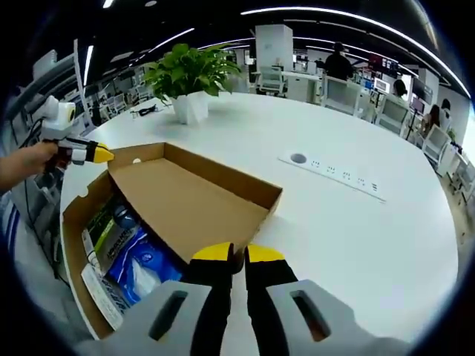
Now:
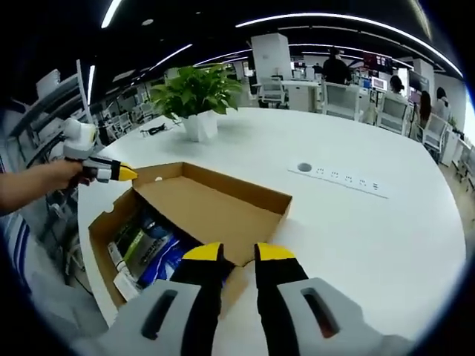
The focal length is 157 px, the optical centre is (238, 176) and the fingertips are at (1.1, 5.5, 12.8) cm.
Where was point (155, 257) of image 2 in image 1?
[121, 250]
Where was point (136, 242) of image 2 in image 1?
[107, 231]
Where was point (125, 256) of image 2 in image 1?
[96, 246]
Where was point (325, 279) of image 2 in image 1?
[315, 281]
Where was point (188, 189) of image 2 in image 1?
[169, 173]
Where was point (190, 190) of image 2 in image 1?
[170, 174]
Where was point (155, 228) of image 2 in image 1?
[126, 216]
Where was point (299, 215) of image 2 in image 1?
[288, 211]
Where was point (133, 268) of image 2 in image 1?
[102, 260]
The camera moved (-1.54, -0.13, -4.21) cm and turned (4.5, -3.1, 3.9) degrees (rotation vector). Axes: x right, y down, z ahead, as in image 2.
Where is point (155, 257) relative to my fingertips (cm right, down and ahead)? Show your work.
In image 1: (121, 250)
Lens distortion: too large to triangulate
Depth by eye ≈ 19.4 cm
Right of the camera ≈ -12.9 cm
Down from the camera ≈ 12.6 cm
From the fingertips = (right, down, depth) − fingertips = (-12.9, 12.6, 19.4) − (1.1, 5.5, 12.8) = (-14.0, 7.1, 6.6) cm
Between the fingers? no
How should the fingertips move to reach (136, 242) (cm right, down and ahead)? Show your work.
In image 1: (107, 231)
Lens distortion: too large to triangulate
Depth by eye ≈ 23.0 cm
Right of the camera ≈ -19.0 cm
Down from the camera ≈ 12.4 cm
From the fingertips = (right, down, depth) − fingertips = (-19.0, 12.4, 23.0) − (1.1, 5.5, 12.8) = (-20.1, 6.9, 10.2) cm
Between the fingers? no
